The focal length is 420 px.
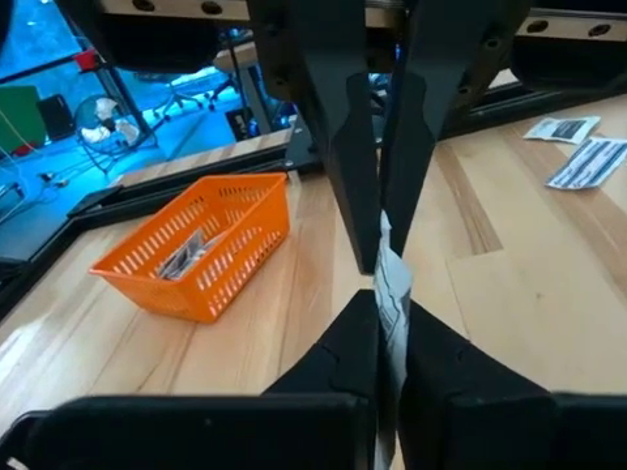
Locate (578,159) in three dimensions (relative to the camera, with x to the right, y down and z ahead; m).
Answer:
(0.244, -0.069, 0.372)

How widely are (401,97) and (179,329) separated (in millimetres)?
304

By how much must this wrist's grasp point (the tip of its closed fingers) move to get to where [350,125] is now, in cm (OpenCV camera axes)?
(-0.8, -4.9, 0.4)

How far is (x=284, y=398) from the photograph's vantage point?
35 mm

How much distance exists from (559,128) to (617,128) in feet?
0.170

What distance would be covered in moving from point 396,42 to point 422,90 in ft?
0.068

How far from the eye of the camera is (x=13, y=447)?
23.6 centimetres

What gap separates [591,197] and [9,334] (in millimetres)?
556

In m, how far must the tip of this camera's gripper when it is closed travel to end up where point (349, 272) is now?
0.242

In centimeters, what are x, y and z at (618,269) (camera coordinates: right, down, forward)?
(19.9, 2.3, 26.1)

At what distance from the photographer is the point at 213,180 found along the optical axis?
0.460 meters

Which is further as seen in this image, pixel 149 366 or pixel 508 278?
pixel 149 366

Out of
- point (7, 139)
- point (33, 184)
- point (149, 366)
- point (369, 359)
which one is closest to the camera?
point (369, 359)

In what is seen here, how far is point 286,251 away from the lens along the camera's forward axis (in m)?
0.404

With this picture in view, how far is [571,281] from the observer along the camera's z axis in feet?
0.872

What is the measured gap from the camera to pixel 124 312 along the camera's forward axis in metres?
0.407

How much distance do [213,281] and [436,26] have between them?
10.74 inches

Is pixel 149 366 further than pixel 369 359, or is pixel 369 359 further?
pixel 149 366

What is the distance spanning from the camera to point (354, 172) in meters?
0.117

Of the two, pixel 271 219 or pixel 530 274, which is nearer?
pixel 530 274

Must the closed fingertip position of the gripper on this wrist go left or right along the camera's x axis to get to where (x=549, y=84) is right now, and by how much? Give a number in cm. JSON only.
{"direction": "right", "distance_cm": 6.4}

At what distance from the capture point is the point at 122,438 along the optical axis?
3.7 centimetres

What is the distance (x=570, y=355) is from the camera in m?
0.225

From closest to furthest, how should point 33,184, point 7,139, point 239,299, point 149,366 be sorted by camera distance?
point 149,366 → point 239,299 → point 33,184 → point 7,139

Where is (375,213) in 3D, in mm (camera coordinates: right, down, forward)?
(17, -6, 117)

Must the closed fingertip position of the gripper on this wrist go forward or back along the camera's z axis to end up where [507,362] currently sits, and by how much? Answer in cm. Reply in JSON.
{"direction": "forward", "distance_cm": 12.7}

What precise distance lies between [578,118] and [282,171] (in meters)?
0.344
